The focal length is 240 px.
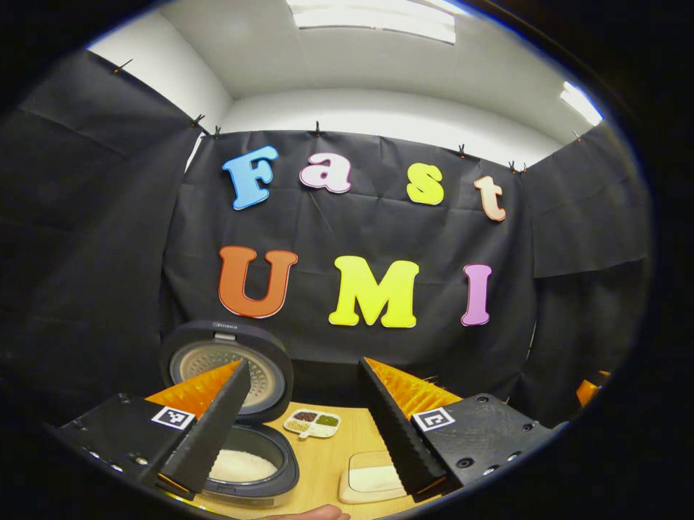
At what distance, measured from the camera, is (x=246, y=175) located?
0.88 metres

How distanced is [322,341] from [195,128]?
51.19 inches

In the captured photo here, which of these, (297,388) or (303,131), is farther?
(303,131)

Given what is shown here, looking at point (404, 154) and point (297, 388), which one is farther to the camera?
point (404, 154)

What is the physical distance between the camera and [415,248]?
3.009ft

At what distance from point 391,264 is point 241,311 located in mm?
606

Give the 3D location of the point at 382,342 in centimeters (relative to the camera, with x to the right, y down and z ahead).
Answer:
(14.1, 35.3, 81.9)

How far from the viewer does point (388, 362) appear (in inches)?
31.55

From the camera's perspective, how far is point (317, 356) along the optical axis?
77.5cm

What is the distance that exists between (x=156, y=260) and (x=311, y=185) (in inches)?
29.01

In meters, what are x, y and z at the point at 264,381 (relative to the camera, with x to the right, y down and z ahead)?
(-0.120, 0.215, 0.294)

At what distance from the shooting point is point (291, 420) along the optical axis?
1.714 ft

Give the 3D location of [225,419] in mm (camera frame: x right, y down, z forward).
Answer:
(-57, 93, 77)

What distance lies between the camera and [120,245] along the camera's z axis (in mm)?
516

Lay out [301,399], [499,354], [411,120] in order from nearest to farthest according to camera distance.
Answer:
[301,399]
[499,354]
[411,120]

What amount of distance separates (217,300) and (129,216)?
0.52 metres

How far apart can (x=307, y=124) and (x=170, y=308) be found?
1.19 meters

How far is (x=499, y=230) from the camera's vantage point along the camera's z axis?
36.95 inches

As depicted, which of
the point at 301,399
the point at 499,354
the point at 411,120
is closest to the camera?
the point at 301,399

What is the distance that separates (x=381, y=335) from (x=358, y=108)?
5.992ft

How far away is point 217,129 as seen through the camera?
2.987 feet

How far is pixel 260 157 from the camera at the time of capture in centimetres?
90.6

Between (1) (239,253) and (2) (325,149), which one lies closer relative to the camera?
(1) (239,253)
